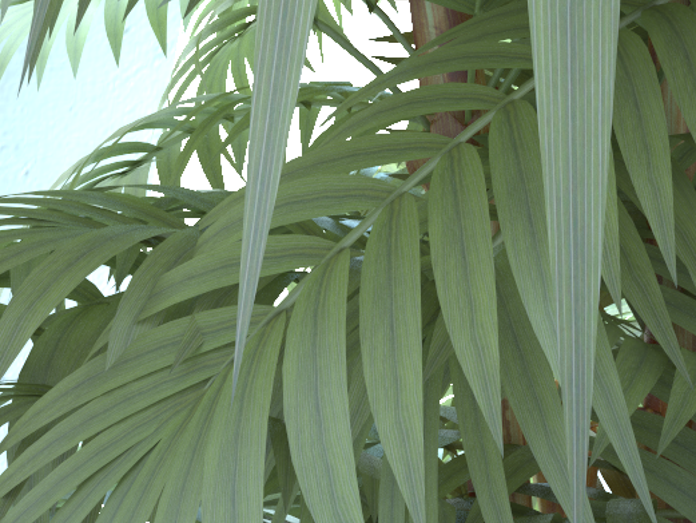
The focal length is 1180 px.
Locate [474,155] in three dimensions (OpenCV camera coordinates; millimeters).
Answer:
(35, -29, 324)

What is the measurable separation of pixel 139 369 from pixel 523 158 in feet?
0.38

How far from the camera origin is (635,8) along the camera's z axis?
0.38 meters

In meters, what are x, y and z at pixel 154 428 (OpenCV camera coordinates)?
(-0.05, 0.04, 0.30)

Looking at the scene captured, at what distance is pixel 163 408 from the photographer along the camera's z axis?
0.99 ft

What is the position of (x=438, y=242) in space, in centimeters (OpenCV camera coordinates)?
(2, 0, 30)

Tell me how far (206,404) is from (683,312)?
9.4 inches

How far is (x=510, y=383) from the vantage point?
328 mm

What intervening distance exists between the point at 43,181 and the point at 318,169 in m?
1.24

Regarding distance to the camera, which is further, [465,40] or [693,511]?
[693,511]

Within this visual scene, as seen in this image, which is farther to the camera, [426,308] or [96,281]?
[96,281]

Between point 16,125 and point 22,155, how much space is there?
0.05 metres

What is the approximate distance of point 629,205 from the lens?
51 cm

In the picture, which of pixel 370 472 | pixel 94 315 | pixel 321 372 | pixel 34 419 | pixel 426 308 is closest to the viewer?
pixel 321 372

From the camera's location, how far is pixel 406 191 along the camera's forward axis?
0.33 meters

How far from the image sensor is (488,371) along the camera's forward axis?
28 centimetres

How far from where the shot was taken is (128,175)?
0.63 meters

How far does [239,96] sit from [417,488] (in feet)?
1.08

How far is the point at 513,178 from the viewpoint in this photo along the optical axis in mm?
317

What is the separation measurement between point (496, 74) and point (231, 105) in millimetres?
128

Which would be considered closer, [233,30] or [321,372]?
[321,372]

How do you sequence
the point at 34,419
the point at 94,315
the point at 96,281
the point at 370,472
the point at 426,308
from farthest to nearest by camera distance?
the point at 96,281, the point at 94,315, the point at 370,472, the point at 426,308, the point at 34,419

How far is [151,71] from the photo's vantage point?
4.75 feet
